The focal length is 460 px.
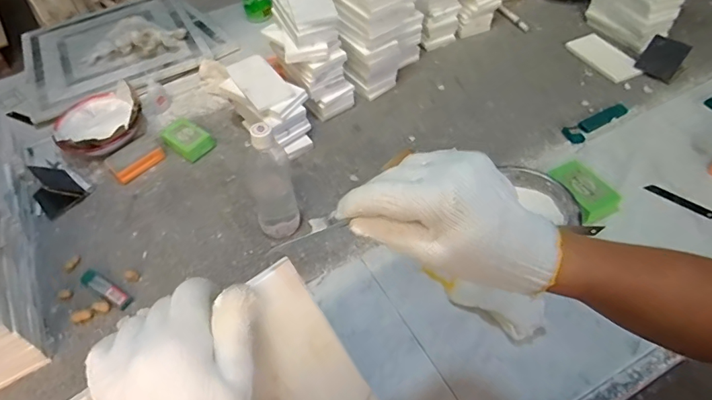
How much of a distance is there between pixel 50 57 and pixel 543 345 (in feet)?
4.025

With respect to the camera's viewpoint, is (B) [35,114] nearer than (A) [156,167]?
No

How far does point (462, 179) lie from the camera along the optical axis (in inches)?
11.58

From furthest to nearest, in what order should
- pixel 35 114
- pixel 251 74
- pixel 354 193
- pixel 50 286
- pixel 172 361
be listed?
pixel 35 114, pixel 251 74, pixel 50 286, pixel 354 193, pixel 172 361

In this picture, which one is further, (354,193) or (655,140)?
(655,140)

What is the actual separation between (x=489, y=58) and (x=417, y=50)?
0.158 meters

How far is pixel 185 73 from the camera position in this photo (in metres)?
1.019

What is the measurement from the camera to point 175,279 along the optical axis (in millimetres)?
687

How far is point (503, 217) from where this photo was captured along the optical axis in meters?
0.303

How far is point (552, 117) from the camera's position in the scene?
89.8 cm

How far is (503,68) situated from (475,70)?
6.1 cm

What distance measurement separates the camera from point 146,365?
0.894 feet

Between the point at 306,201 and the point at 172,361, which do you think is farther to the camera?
the point at 306,201

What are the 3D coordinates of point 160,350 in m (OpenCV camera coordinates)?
(-0.119, 0.091, 0.273)

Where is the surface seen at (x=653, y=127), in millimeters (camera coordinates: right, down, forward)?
(549, -135, 876)

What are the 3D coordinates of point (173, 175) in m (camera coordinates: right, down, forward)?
(-0.347, -0.046, 0.845)

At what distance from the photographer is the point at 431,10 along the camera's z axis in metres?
1.013

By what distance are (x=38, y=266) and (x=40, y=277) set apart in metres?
0.020

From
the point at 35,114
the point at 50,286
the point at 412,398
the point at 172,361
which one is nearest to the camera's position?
the point at 172,361

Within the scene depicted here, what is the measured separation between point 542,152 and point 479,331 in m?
0.383

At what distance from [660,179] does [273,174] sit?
0.645 meters

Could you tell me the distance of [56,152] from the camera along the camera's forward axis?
88.6cm

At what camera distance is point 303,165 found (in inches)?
33.41
